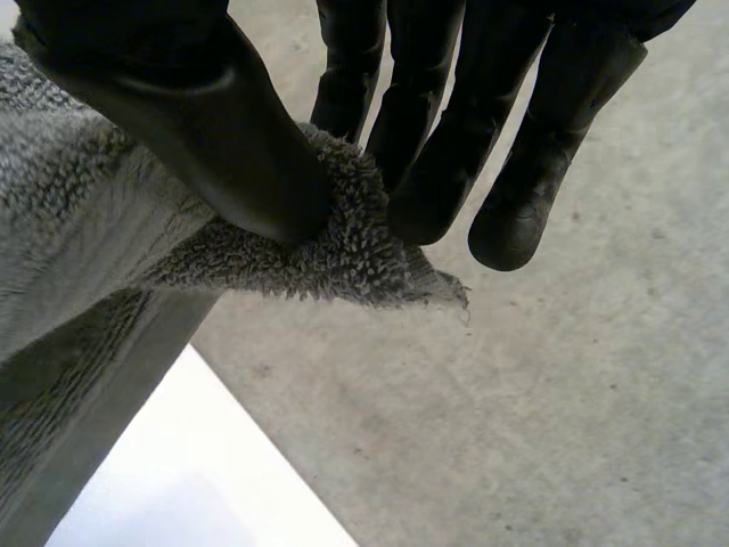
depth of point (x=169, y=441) 60.4 cm
